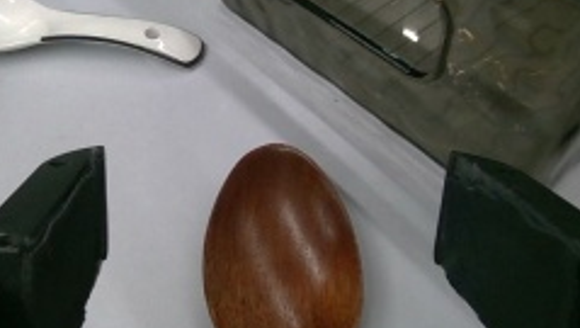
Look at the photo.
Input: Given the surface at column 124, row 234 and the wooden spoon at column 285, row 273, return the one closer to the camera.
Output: The wooden spoon at column 285, row 273.
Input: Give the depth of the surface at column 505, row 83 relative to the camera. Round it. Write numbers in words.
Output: Thirteen centimetres.
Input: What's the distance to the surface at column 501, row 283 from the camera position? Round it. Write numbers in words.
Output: Nine centimetres.
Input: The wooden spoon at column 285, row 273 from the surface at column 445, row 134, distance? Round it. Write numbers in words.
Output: Six centimetres.
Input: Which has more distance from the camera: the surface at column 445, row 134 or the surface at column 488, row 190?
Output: The surface at column 445, row 134.
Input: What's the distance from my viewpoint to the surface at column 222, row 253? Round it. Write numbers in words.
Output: Fourteen centimetres.
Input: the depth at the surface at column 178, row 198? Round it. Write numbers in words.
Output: Seventeen centimetres.
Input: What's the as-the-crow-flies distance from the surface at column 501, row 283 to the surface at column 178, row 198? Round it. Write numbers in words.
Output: Eleven centimetres.
